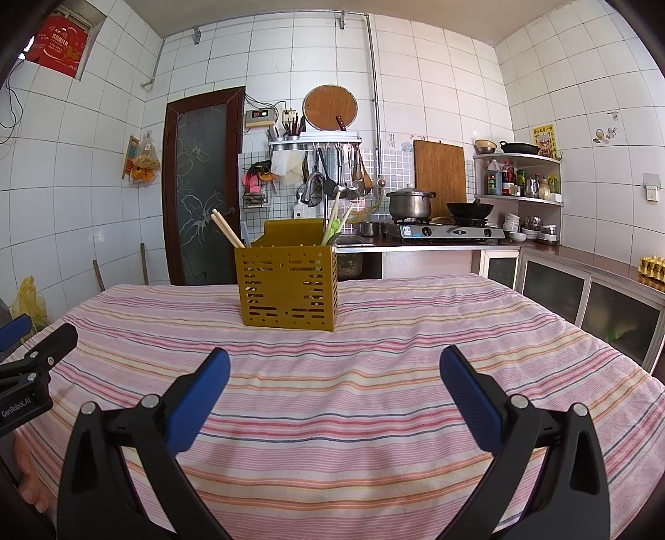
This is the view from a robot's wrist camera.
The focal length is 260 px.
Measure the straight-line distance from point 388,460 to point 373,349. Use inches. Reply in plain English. The distance from point 388,460 to point 373,349 is 6.6 in.
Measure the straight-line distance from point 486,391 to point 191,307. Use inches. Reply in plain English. The distance from point 486,391 to point 191,307 is 20.2 in.
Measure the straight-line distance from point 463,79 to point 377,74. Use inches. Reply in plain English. The distance from point 463,79 to point 377,74 is 31.9 in.
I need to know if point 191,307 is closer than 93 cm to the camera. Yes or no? yes
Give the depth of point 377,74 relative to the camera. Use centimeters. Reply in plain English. The estimated depth of point 377,74 from the camera is 145.6 cm.
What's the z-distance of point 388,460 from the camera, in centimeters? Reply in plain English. From where the picture was taken, point 388,460 is about 15.2 cm away.
